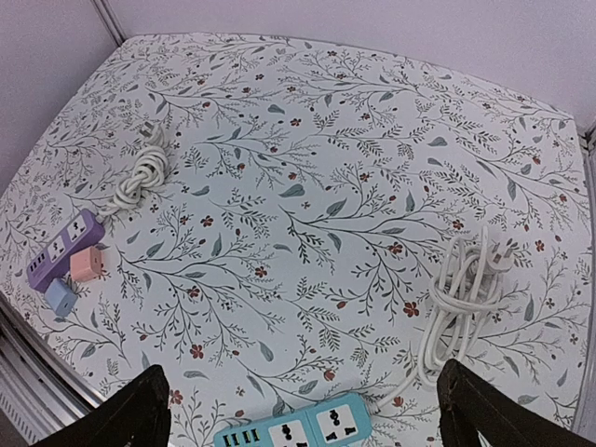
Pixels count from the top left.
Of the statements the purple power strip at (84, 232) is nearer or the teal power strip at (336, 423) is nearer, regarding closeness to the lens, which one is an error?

the purple power strip is nearer

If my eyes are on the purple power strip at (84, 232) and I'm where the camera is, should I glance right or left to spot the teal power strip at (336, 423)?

right

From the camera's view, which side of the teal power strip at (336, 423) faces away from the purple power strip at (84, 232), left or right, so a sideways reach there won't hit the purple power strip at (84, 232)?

right

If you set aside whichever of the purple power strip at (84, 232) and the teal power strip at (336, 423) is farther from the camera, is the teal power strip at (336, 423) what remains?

yes

